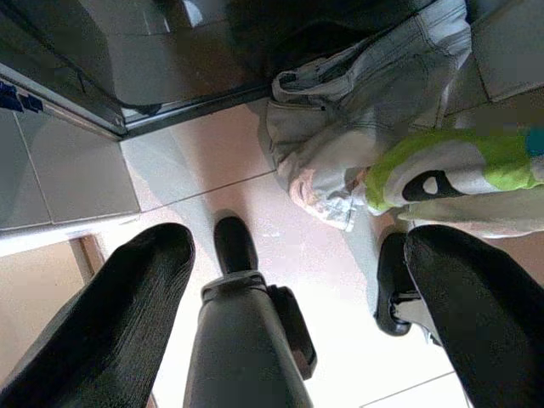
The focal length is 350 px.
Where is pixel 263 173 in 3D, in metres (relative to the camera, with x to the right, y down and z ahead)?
(-0.023, -0.058, 0.619)

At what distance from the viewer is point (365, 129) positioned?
0.50 m

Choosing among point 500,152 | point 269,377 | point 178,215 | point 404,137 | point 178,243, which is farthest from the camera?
point 178,215

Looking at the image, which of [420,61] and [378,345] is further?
[378,345]

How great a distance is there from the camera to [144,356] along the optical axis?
71 mm

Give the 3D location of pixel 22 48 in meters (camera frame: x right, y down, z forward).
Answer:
(-0.226, -0.140, 0.305)

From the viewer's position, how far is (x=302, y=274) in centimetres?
64.5

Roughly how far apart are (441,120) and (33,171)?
629 millimetres

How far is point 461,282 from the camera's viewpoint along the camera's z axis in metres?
0.08

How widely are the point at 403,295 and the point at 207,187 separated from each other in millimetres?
387

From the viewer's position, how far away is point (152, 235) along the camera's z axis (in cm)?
8.7

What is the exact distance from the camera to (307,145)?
545mm

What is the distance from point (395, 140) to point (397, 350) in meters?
0.42

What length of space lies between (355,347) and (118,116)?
60.4 cm

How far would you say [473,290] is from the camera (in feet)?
0.25

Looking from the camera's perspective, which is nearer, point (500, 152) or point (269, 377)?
point (269, 377)

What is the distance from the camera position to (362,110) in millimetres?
526

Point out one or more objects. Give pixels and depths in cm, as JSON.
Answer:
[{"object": "grey denim garment", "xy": [374, 94], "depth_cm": 54.4}]
